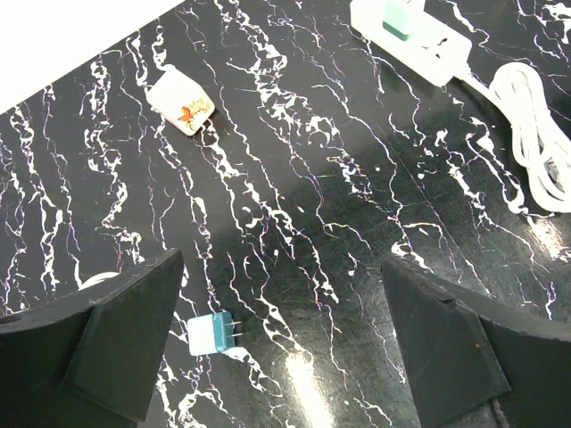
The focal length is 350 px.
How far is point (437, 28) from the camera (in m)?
0.403
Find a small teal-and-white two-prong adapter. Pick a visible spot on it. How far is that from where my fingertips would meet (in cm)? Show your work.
Where the fingertips would meet: at (282, 262), depth ≈ 14.9 cm
Small teal-and-white two-prong adapter: at (212, 334), depth ≈ 37.6 cm
Ahead = object depth - fingertip depth = 37.6 - 14.9 = 22.7 cm
Right of the fingertips ≈ -7.8 cm
Down from the fingertips ≈ 10.8 cm
Distance = √(ahead² + right² + down²) = √(22.7² + (-7.8)² + 10.8²) = 26.3 cm
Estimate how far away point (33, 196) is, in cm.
52.3
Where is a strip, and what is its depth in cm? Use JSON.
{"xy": [437, 53], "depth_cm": 39.7}
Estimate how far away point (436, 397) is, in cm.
9.8
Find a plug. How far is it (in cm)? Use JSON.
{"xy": [399, 16], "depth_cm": 38.4}
